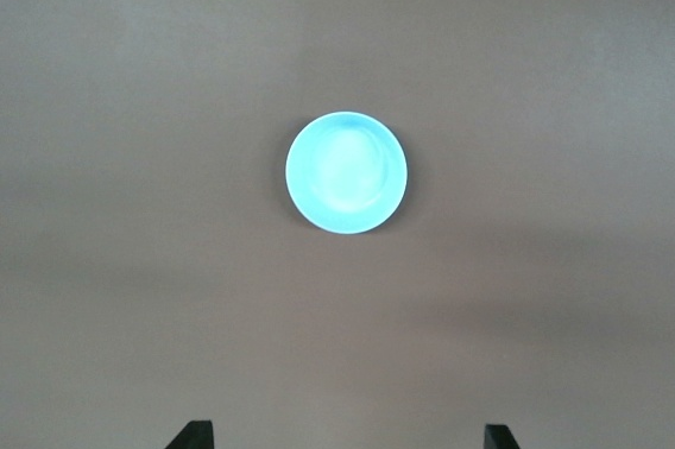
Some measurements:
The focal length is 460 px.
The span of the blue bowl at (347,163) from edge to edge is 13 centimeters.
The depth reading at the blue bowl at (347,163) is 50 centimeters.
